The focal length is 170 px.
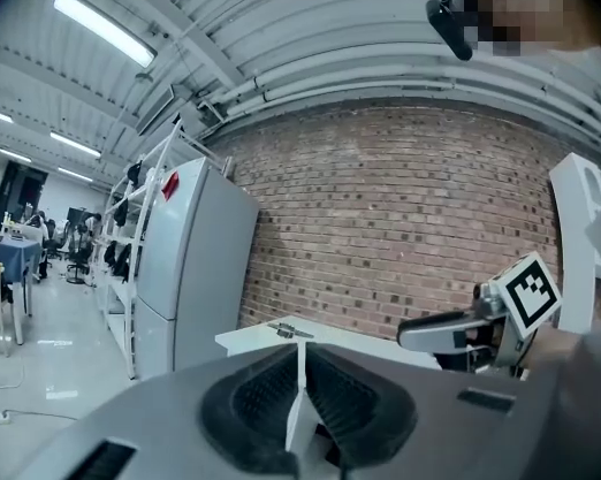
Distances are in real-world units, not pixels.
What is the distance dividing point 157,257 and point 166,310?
30.5 centimetres

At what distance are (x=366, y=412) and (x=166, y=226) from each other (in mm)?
1087

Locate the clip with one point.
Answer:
[286, 330]

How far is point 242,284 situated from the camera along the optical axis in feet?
3.799

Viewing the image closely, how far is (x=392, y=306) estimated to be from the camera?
83.9 centimetres

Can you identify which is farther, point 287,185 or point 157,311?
point 287,185

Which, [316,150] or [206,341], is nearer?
[206,341]

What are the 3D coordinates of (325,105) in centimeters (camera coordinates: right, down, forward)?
(22.1, -121.9, 138.3)

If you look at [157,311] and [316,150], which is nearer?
[157,311]

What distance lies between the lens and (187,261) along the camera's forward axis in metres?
0.771

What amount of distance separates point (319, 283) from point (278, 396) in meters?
0.987

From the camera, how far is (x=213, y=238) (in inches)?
36.09

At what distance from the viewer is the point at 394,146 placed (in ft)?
3.433

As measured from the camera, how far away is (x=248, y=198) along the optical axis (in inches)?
45.45

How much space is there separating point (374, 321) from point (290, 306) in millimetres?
523

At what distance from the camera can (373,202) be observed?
1.022 m

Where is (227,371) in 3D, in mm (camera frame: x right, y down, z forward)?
(-33, 58, 61)

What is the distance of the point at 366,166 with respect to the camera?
3.590 ft
